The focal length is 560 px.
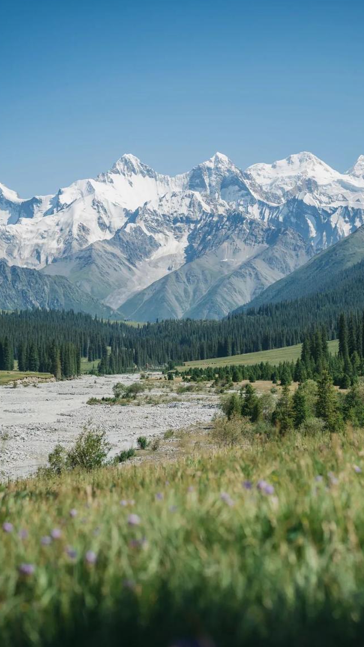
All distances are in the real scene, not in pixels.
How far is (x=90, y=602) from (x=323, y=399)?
49937 mm

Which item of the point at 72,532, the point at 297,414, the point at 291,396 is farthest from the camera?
the point at 291,396

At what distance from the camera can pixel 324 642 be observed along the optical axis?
9.89 ft

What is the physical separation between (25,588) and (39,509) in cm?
290

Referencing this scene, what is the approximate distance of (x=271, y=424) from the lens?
4999 centimetres

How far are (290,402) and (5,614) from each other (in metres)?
54.0

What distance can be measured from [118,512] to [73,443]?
4545 centimetres

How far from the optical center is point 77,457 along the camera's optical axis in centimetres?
3090

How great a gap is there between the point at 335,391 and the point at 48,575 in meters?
67.5

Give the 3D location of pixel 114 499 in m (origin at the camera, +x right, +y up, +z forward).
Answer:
(-0.73, -1.91, 6.13)

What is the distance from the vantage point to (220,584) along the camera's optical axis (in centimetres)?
353

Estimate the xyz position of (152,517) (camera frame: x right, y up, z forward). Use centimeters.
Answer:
(-25, -163, 475)

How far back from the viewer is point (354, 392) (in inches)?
2525

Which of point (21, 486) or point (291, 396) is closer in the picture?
point (21, 486)

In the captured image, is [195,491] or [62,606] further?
[195,491]

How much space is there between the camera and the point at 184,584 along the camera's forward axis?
357 centimetres

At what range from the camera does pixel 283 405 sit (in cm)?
5543

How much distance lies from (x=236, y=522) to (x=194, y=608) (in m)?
1.31

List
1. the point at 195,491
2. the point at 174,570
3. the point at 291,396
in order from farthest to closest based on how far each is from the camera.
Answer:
1. the point at 291,396
2. the point at 195,491
3. the point at 174,570

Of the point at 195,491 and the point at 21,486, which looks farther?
the point at 21,486

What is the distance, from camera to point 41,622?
11.1ft

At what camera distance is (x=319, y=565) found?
3685 millimetres

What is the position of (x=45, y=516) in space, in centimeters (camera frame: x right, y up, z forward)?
(-136, -192, 563)
